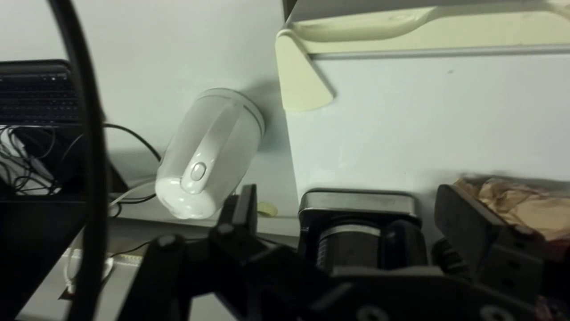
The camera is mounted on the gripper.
Relative to the camera, the spot at pixel <552, 154> sits at a depth of 45.2 centimetres.
From the camera's viewpoint, the closer of the spot at pixel <107, 120> and the spot at pixel <341, 240> is the spot at pixel <341, 240>.
From where the picture was taken, the spot at pixel <33, 286> is about 55.4 centimetres away.
The distance between the lens and the spot at pixel <522, 35> is 35.5 centimetres.
Between the spot at pixel <341, 240> and the spot at pixel <426, 163>, the distance is 18.1 centimetres.
